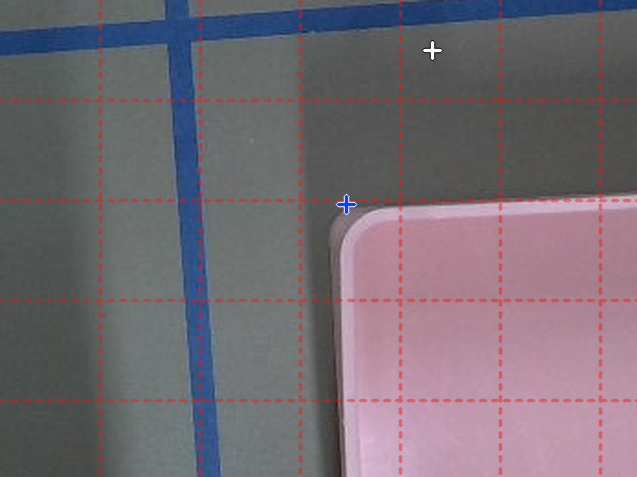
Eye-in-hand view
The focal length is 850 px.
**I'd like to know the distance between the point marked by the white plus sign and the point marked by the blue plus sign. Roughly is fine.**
My estimate is 7 cm.

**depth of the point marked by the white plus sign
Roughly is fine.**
Depth: 36 cm.

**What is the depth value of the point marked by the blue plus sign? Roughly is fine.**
Its depth is about 36 cm.

